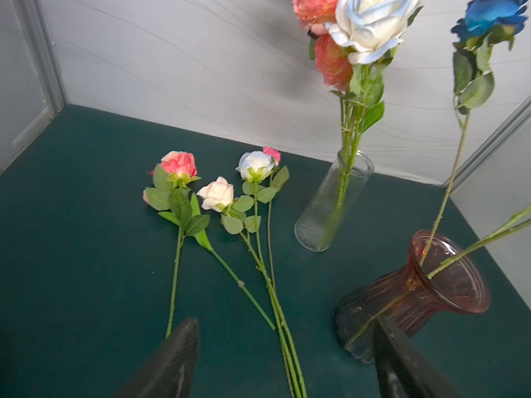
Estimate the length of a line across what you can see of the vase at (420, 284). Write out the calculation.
Actual size ~ 21.2 cm
Edge pixels: (335, 323), (472, 262)
Apparent size = sqrt((472 - 335)**2 + (323 - 262)**2) = 150 px
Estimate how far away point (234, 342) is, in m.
0.36
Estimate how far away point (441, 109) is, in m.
0.68
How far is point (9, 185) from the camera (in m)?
0.41
